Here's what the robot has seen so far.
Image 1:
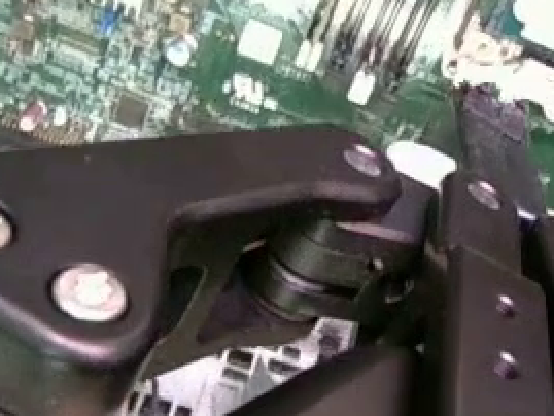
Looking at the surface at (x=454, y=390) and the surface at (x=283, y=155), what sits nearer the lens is the surface at (x=454, y=390).
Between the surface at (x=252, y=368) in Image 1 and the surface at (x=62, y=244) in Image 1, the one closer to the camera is the surface at (x=62, y=244) in Image 1.
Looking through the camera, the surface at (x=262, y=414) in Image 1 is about 7.4 centimetres away.
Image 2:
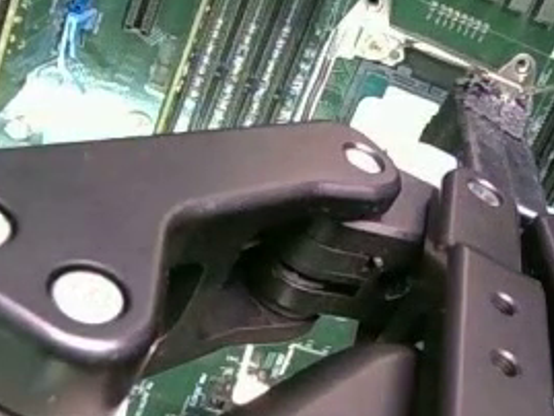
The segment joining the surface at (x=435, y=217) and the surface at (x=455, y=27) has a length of 16.8 centimetres.
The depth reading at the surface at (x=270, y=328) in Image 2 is 11.0 centimetres.
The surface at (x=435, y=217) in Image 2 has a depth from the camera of 11.4 centimetres.
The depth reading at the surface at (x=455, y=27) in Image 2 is 26.6 centimetres.
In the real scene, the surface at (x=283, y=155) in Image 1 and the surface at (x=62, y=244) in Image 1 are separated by 3.6 centimetres, point to point.
